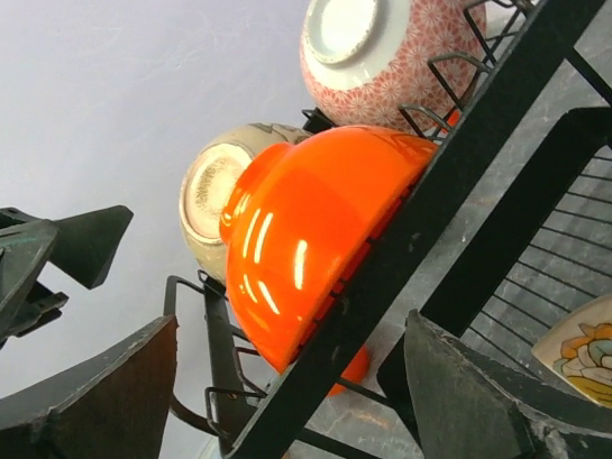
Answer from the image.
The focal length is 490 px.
Prompt: How far from the rack at (576, 178) is the pink patterned bowl at (372, 39)? (Unit: centimetres)
Response: 28.9 cm.

Prompt: i need the depth for the beige bowl at (226, 156)
(Unit: centimetres)
Response: 27.6 cm.

Prompt: will need to grip the glossy bright orange bowl at (322, 187), how wide is it
(Unit: centimetres)
Response: 8.7 cm.

Prompt: Give the depth of the rack at (576, 178) relative to the camera. (Unit: centimetres)
Response: 43.9 cm.

